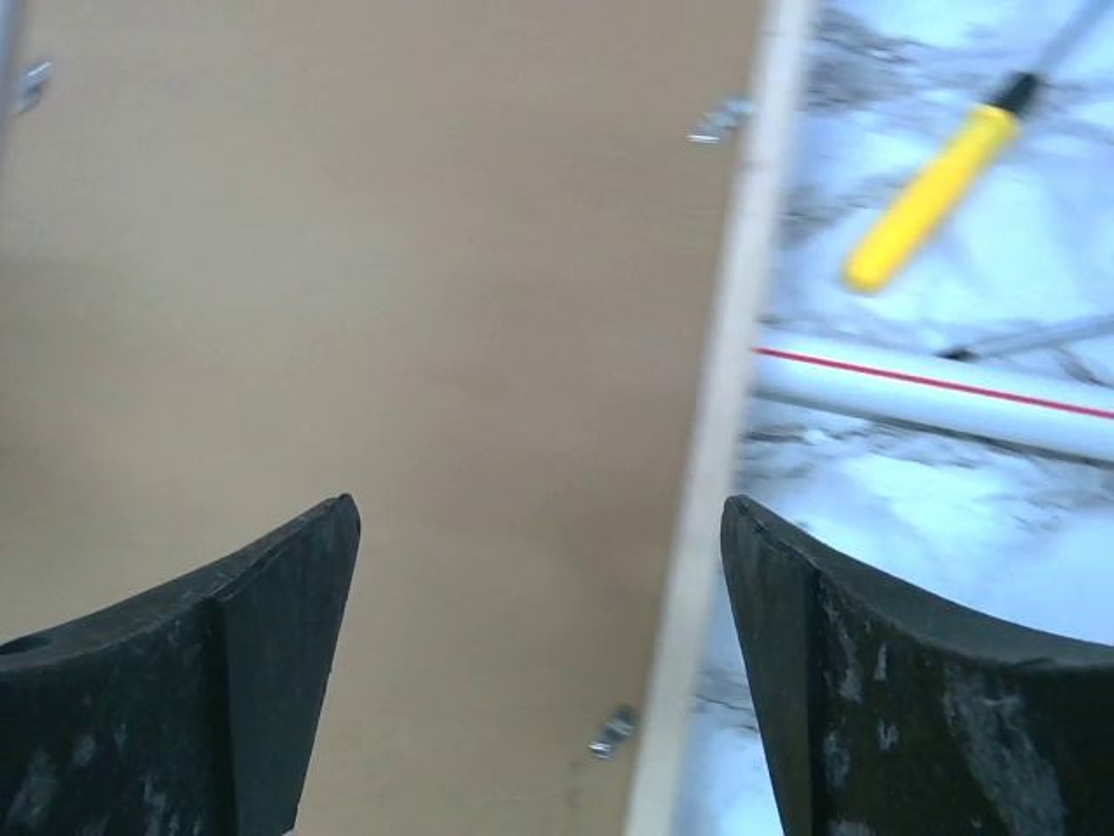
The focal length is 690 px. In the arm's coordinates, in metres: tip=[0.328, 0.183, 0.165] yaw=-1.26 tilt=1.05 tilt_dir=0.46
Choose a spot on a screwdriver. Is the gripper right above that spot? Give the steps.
Screwdriver: at (937, 187)
Spot straight below the gripper: (632, 521)
Error right in the picture ≈ 0.123 m
Error up in the picture ≈ 0.127 m
Picture right, in the arm's axes = (cos(yaw), sin(yaw)) = (cos(-1.26), sin(-1.26)) = (0.306, -0.952)
Picture up, in the arm's axes = (-sin(yaw), cos(yaw)) = (0.952, 0.306)
Move = error right * picture right + error up * picture up = 0.123 * (0.306, -0.952) + 0.127 * (0.952, 0.306) = (0.159, -0.078) m
New position = tip + move = (0.328, 0.183) + (0.159, -0.078) = (0.487, 0.105) m
Distance to move = sqrt(0.159^2 + (-0.078)^2) = 0.177 m
Lined up (within 0.02 m)? 0.177 >= 0.02, so no
